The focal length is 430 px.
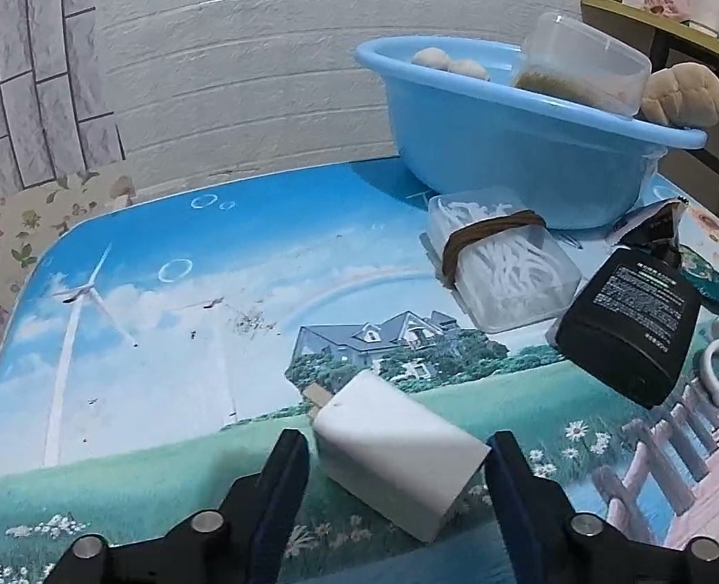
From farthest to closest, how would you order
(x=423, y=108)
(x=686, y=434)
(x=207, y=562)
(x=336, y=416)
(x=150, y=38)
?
(x=150, y=38) → (x=423, y=108) → (x=686, y=434) → (x=336, y=416) → (x=207, y=562)

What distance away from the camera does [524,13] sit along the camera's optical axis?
25.48 inches

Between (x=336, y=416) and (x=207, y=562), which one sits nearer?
(x=207, y=562)

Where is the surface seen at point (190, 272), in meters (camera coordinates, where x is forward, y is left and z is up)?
(0.226, 0.095, 0.012)

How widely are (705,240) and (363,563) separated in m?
0.353

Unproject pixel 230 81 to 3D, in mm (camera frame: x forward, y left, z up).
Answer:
(616, 215, 347)

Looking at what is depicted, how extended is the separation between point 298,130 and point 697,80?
2.106ft

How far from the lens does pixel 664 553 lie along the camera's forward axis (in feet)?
0.182

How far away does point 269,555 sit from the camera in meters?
0.072

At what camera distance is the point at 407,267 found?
0.224 meters

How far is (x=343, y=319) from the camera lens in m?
0.195

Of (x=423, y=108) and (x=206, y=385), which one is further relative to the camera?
(x=423, y=108)

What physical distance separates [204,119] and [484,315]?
0.637 metres

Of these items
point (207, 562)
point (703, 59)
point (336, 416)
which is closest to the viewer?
point (207, 562)

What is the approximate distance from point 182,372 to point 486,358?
0.435 ft

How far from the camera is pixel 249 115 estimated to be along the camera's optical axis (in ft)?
2.184

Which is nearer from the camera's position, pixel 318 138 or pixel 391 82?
pixel 391 82

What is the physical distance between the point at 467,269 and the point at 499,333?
3.3cm

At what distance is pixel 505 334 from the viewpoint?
7.35 inches

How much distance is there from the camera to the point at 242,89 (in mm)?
631

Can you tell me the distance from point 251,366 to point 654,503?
173mm

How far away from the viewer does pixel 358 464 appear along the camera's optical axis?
10.7 centimetres

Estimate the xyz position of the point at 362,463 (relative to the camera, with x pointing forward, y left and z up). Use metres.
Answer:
(0.105, 0.000, -0.045)
